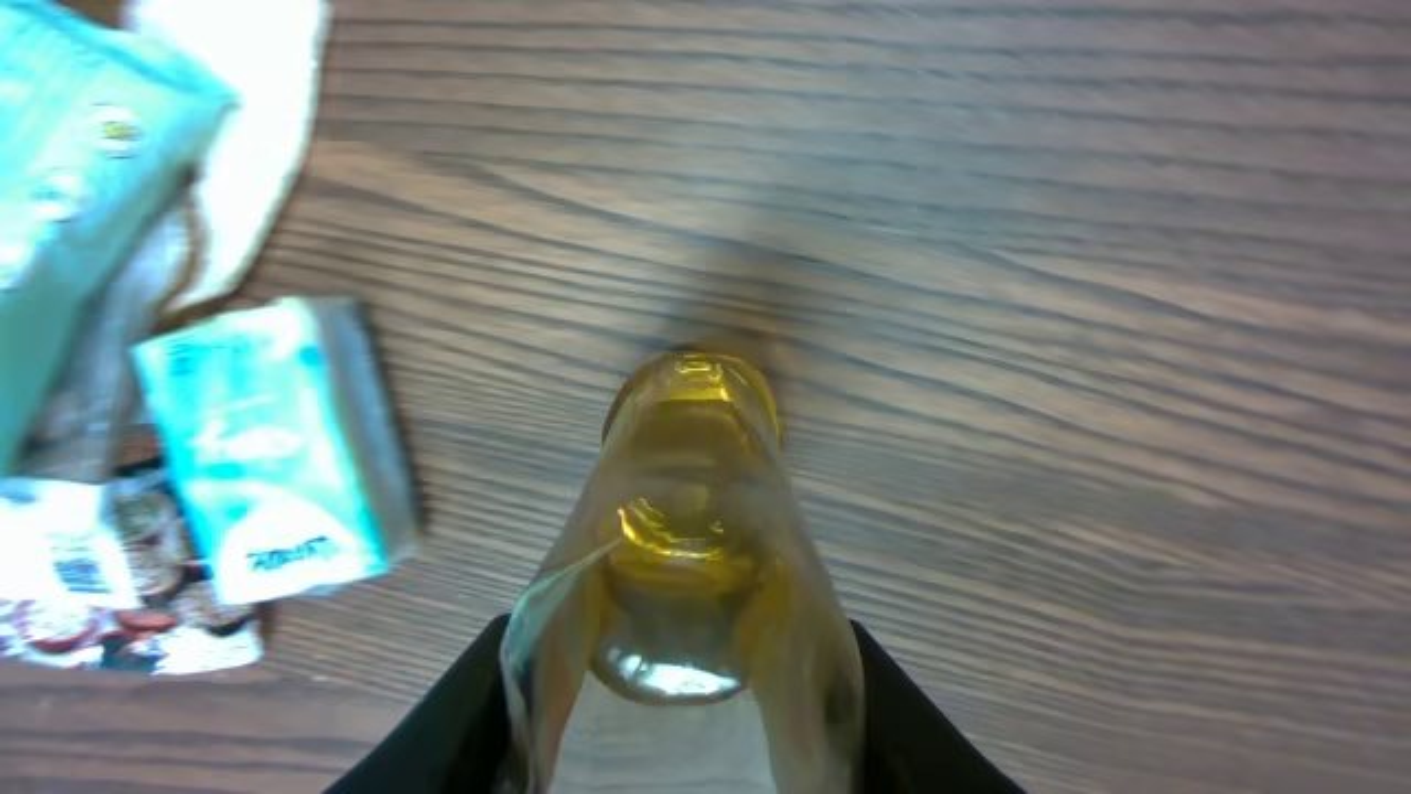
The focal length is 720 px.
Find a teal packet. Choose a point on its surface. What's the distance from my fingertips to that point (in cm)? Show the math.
Where the fingertips would meet: pixel (697, 656), depth ≈ 9.5 cm
Teal packet: pixel (261, 384), depth ≈ 18.0 cm
Ahead = object depth − fingertip depth = 18.0 − 9.5 = 8.5 cm
Right of the fingertips ≈ -11.1 cm
Down from the fingertips ≈ -3.7 cm
Straight-line distance = √(ahead² + right² + down²) = √(8.5² + (-11.1)² + (-3.7)²) = 14.5 cm
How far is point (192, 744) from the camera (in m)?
0.229
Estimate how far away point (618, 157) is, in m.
0.190
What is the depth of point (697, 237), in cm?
19.1
